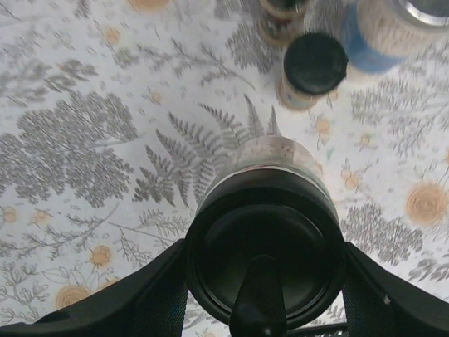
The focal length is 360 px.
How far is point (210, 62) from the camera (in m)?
0.326
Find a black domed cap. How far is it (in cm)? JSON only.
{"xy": [315, 60], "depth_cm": 22.8}
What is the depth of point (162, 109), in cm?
33.0
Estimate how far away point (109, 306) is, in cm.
8.2
